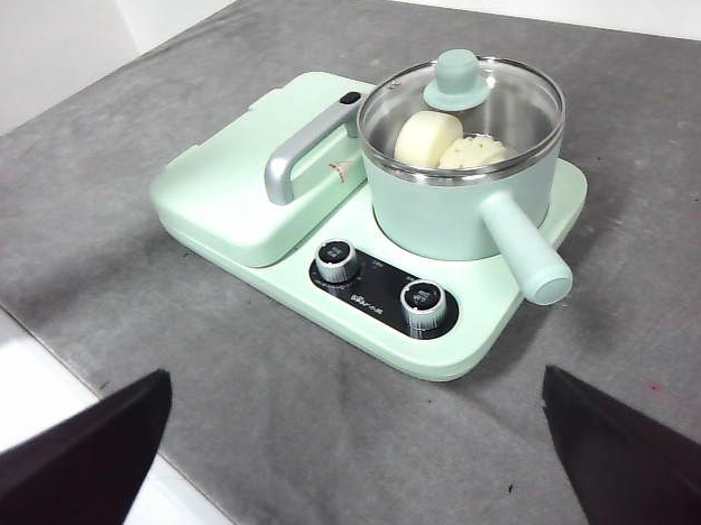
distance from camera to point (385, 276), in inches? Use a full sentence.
Point (385, 276) is at a depth of 16.0 inches.

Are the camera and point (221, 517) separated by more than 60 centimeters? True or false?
False.

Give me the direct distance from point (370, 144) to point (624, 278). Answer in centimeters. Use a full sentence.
The estimated distance from point (624, 278) to point (370, 144) is 24.7 centimeters.

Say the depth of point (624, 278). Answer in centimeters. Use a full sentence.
The distance from the camera to point (624, 278) is 43.6 centimeters.

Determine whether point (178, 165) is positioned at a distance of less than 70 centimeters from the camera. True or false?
True.

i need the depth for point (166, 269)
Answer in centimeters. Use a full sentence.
The distance from the camera to point (166, 269) is 53.3 centimeters.

